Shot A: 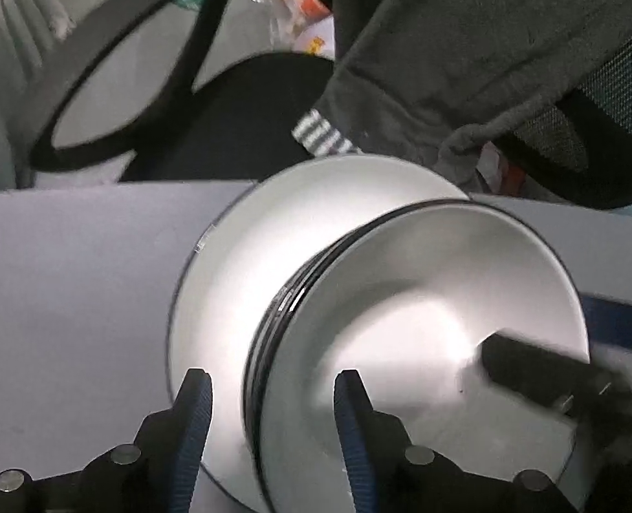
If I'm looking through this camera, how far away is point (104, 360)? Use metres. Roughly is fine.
approx. 0.18 m
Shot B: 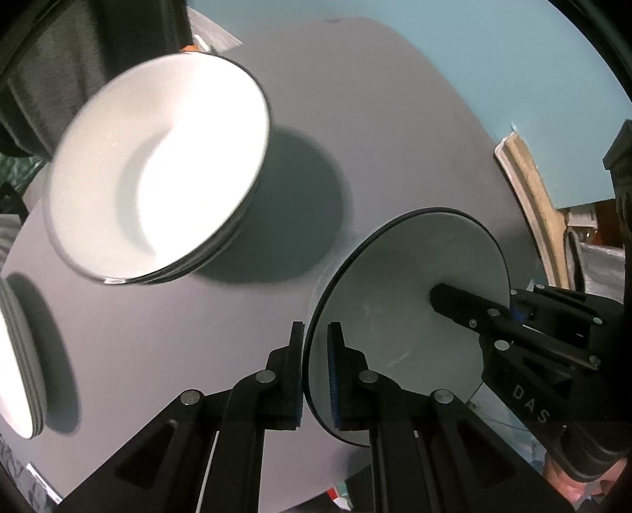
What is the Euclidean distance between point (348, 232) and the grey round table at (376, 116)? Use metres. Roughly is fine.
approx. 0.11 m
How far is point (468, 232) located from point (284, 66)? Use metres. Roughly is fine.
approx. 0.20 m
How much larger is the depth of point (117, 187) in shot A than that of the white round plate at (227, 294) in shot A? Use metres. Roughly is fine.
approx. 0.04 m
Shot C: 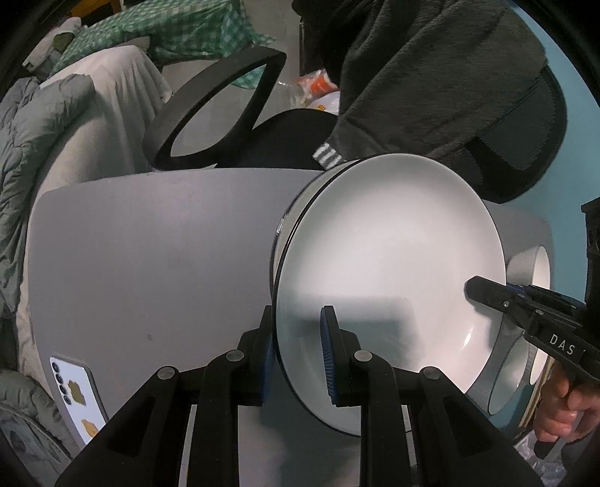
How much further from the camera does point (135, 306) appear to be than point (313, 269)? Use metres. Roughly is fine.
approx. 0.03 m
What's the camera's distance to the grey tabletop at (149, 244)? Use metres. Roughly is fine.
approx. 0.15 m
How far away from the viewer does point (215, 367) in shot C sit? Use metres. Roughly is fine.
approx. 0.07 m
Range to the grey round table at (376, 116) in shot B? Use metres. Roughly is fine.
approx. 0.18 m
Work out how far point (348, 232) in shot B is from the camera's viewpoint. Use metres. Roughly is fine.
approx. 0.16 m
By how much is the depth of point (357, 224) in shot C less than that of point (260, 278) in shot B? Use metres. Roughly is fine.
0.03 m
